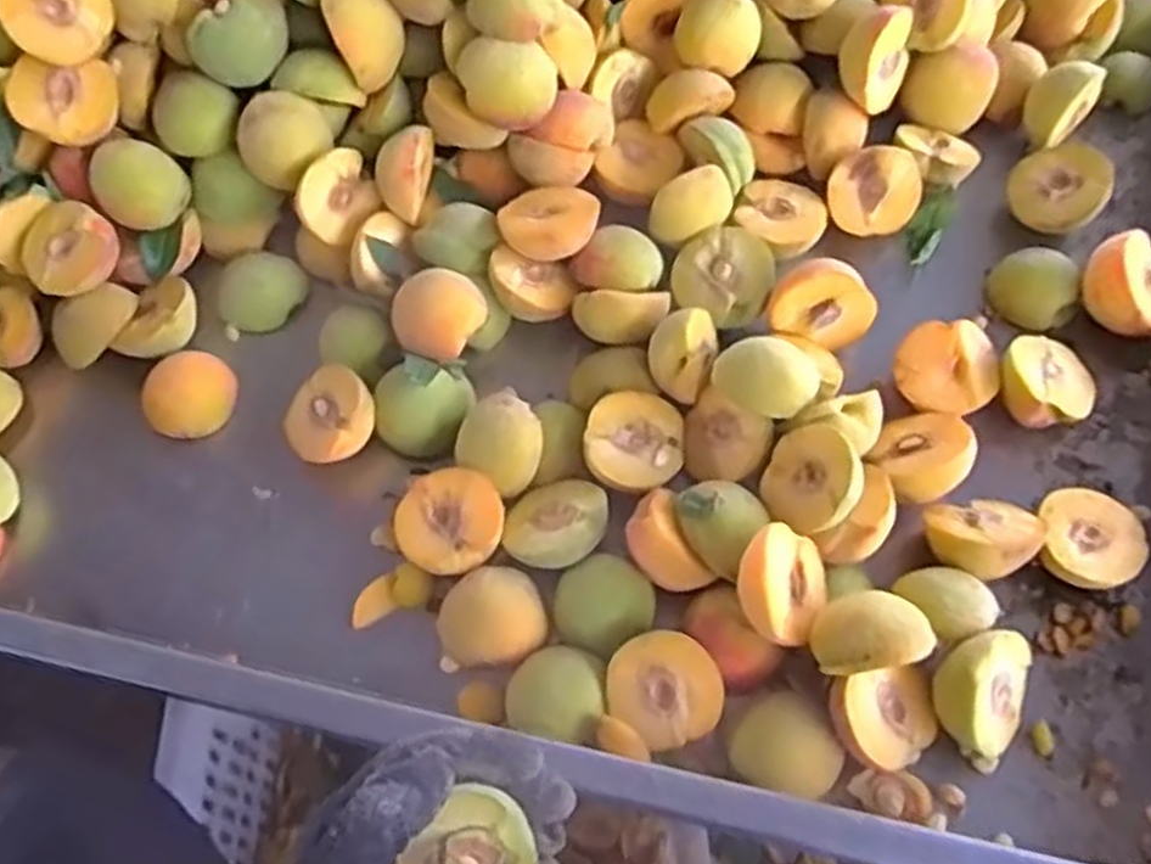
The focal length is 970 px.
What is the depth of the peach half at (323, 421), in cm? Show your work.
Opposite edges: (329, 364), (329, 464)
Physical span ≈ 6.3 cm
Apparent span = 464 - 364 = 100 px
Distance = focal length × physical span / apparent span = 970 × 6.3 / 100 = 61.1 cm
